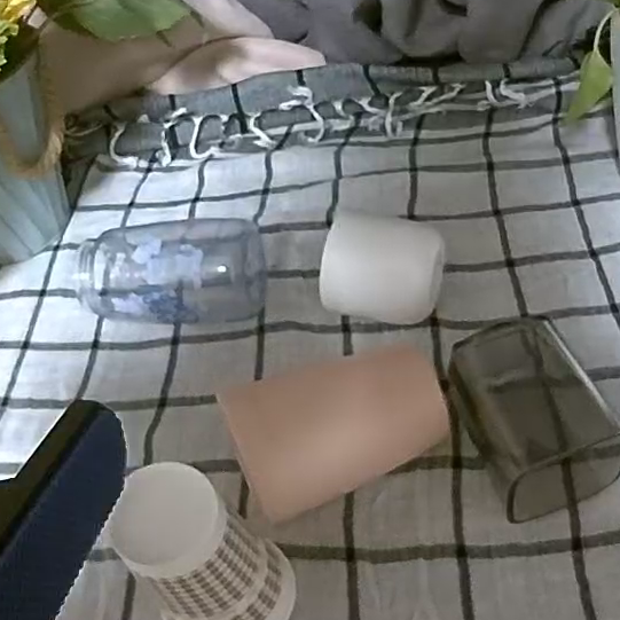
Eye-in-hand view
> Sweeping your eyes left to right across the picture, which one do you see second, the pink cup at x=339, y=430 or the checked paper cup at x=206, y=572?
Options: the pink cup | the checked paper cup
the pink cup
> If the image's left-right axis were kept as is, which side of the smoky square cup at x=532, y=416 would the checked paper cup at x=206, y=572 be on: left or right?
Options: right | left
left
